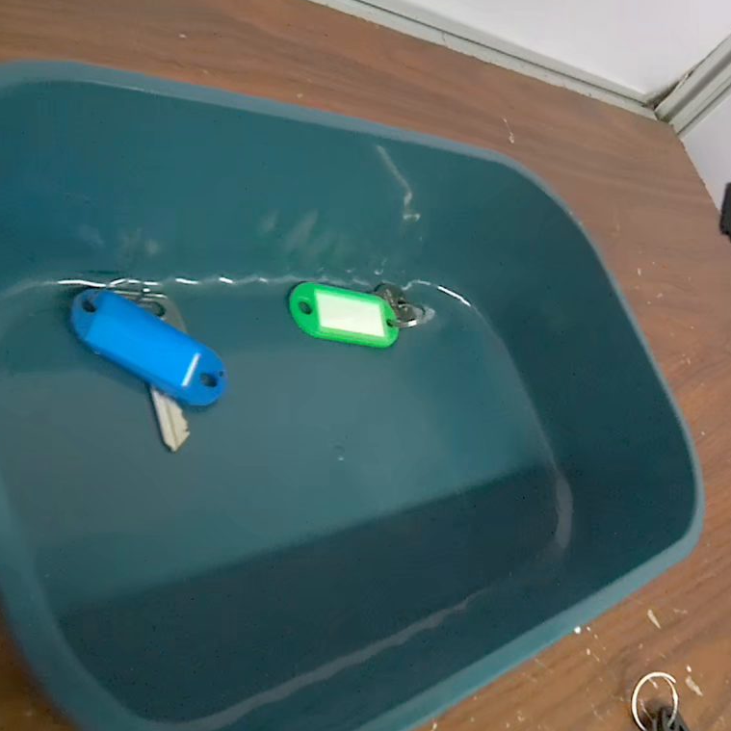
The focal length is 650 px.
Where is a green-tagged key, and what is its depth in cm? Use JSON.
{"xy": [335, 313], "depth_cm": 26.0}
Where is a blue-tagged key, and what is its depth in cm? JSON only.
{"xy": [110, 322], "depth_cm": 19.6}
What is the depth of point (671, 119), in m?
0.667
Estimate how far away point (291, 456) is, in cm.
22.9
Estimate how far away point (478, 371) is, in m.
0.308
